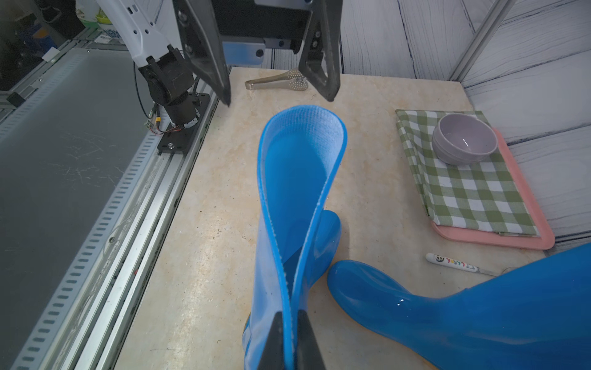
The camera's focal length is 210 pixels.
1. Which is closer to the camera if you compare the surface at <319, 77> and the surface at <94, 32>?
The surface at <319, 77> is closer to the camera.
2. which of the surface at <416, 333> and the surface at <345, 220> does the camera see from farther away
Looks like the surface at <345, 220>.
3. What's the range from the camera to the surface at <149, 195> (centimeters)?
42.3 cm or so.
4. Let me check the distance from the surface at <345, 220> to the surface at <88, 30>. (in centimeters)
Estimated: 104.6 cm.
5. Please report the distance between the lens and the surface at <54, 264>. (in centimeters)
35.4 cm.
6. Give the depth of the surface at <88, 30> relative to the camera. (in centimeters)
Approximately 72.0 cm.
